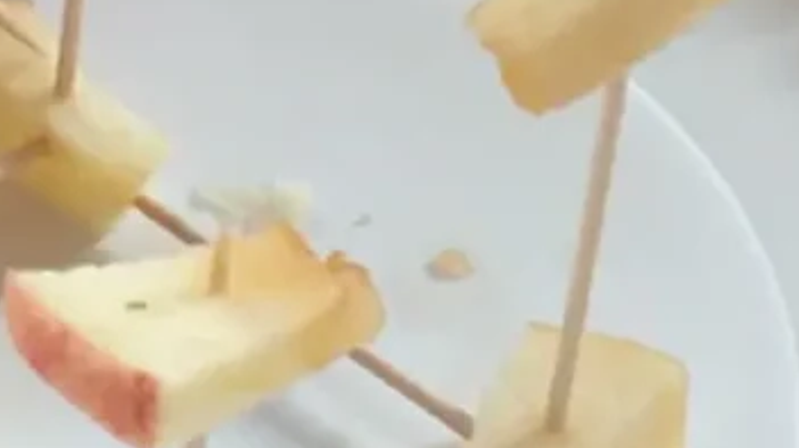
- Range to the apple slice at (192,330) (cm)? No need to be exact.
- 35 cm
- From the camera, how far is the spot at pixel (731,324) (cm)? No need to be exact.
- 42 cm
- The spot at pixel (697,98) — depth (cm)? No need to be exact.
- 45 cm
- Is it more than 90 cm from the camera to the spot at pixel (203,155)? True or false?
- false
- camera to the spot at pixel (397,210) distance pls
In cm, please. No need to be exact.
- 44 cm
- Estimate the true distance between the spot at pixel (397,210) and the apple slice at (192,330). In cm, please. No need to be exact.
- 10 cm
